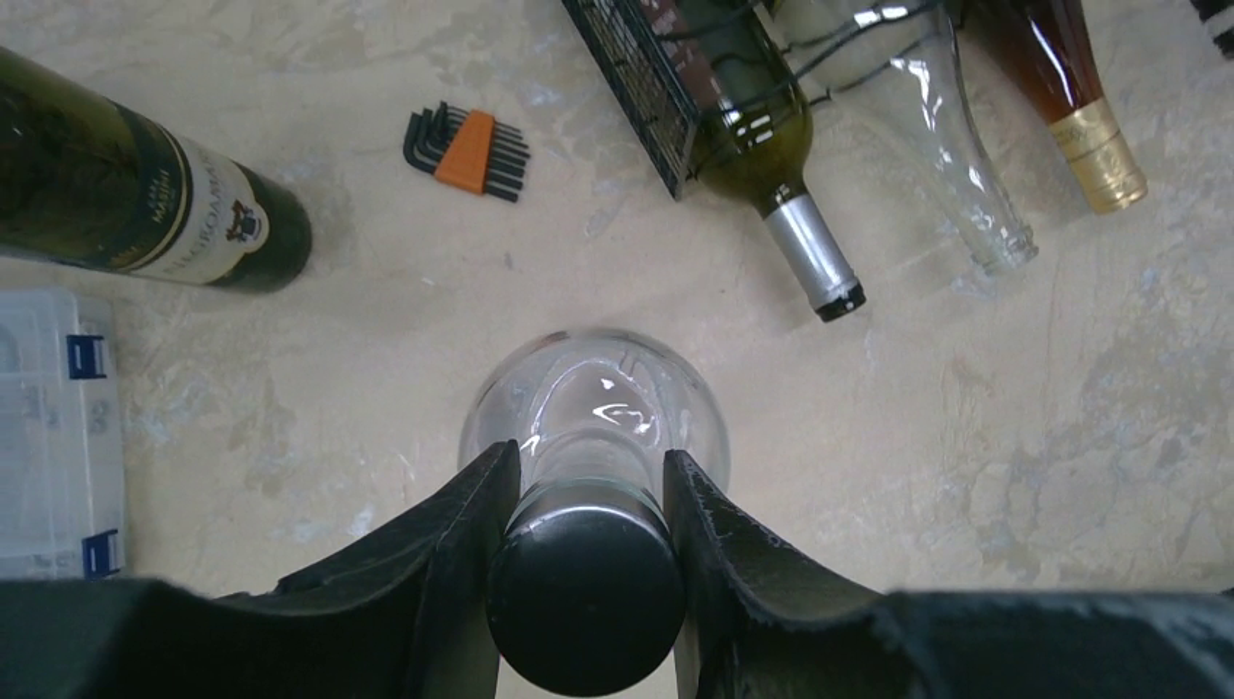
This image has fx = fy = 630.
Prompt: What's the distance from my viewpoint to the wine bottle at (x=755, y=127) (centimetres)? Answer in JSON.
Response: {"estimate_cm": 33.0}

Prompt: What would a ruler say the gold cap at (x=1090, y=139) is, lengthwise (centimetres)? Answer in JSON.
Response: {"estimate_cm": 6.2}

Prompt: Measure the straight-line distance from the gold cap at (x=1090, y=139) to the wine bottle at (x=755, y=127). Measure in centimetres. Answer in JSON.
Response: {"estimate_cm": 20.1}

